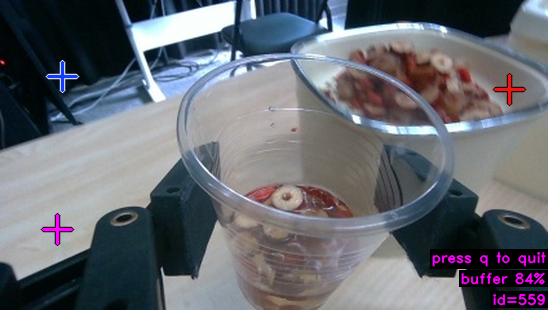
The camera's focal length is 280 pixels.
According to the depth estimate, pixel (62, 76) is 1.766 meters from the camera.
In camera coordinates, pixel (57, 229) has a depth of 0.263 meters.
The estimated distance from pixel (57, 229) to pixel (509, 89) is 0.384 meters.
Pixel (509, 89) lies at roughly 0.180 meters from the camera.
